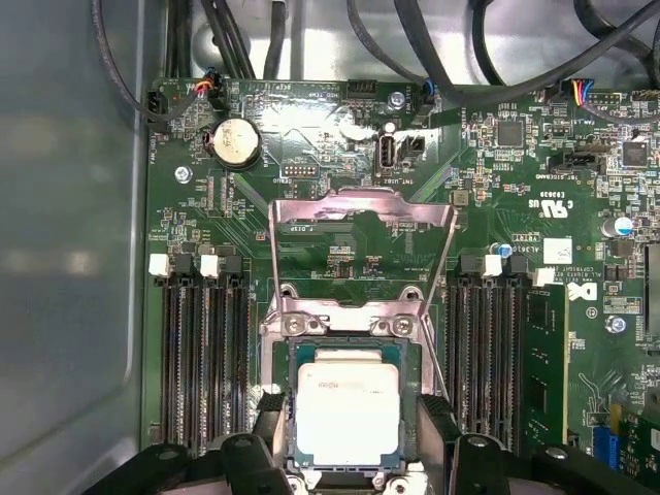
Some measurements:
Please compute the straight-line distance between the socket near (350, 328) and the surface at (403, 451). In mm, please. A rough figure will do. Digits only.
59

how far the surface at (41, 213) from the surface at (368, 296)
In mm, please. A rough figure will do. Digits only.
124

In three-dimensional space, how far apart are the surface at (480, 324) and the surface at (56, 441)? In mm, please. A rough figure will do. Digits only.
164

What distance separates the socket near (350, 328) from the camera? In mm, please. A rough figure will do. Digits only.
176

